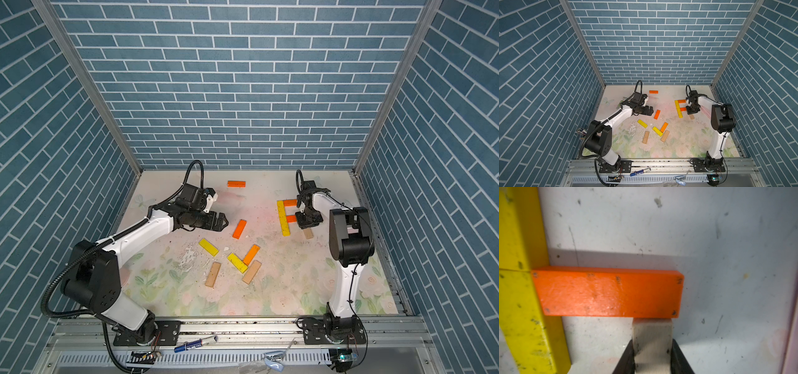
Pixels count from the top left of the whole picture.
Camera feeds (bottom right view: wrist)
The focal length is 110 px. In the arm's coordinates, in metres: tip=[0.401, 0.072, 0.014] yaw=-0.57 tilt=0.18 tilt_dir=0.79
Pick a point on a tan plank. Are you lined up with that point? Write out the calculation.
Tan plank: at (652, 333)
Going straight down, the gripper lands at: (650, 343)
Error right in the image ≈ 0.001 m
Error up in the image ≈ 0.024 m
Image right, in the arm's axes = (cos(yaw), sin(yaw)) = (cos(-0.57), sin(-0.57)) = (0.842, -0.540)
Image up, in the arm's axes = (-sin(yaw), cos(yaw)) = (0.540, 0.842)
Move = error right × image right + error up × image up = 0.001 × (0.842, -0.540) + 0.024 × (0.540, 0.842) = (0.014, 0.020) m
New position = tip + move = (0.401, 0.072) + (0.014, 0.020) = (0.415, 0.092) m
Length of the move = √(0.014² + 0.020²) = 0.024 m
Lined up (within 0.02 m)? 0.024 ≥ 0.02, so no
